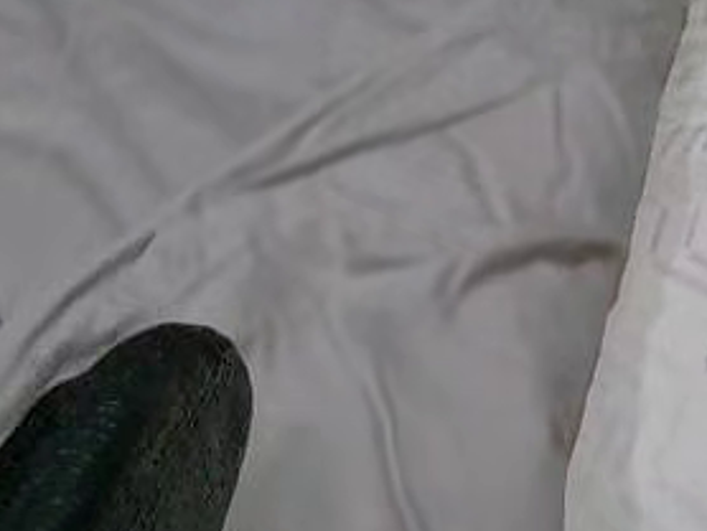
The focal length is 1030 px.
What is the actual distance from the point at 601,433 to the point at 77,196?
10.15 inches

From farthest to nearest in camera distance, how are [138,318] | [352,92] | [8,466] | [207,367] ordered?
[352,92] → [138,318] → [207,367] → [8,466]

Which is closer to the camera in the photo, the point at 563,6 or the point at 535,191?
the point at 535,191

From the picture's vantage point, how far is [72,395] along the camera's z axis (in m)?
0.085

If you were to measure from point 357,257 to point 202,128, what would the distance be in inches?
6.52

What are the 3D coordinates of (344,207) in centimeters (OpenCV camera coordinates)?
(-0.3, -2.3, 42.2)

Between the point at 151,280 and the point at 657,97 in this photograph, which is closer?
the point at 151,280

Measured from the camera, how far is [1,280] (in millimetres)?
444

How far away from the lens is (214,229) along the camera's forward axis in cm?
42.0

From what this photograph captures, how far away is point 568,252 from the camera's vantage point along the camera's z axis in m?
0.406

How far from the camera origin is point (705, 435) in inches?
15.50

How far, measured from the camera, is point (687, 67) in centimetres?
59.2

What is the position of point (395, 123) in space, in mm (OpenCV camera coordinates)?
(20, -64, 470)

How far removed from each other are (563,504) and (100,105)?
33.0 centimetres

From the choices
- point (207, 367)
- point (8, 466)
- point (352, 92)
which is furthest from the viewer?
point (352, 92)

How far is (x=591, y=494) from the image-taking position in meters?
0.378

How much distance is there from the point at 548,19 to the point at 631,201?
12.4 centimetres

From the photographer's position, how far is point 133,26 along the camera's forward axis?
62.0 centimetres

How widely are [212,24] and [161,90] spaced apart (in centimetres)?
7.6

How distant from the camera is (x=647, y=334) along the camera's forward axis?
431 mm

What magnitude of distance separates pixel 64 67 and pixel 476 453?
35.7cm

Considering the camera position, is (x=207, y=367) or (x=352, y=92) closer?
(x=207, y=367)

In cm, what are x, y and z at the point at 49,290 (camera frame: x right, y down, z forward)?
(-11.6, 1.0, 41.6)
